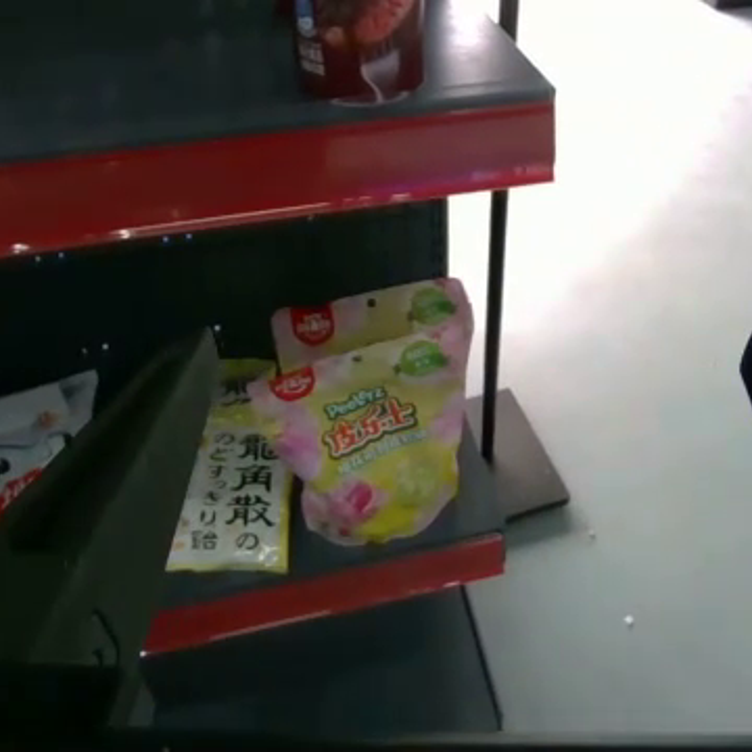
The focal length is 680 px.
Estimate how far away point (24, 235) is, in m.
0.321
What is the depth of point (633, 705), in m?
1.128
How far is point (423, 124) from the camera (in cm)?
34.7
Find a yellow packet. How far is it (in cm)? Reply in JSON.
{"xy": [364, 410], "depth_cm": 58.3}
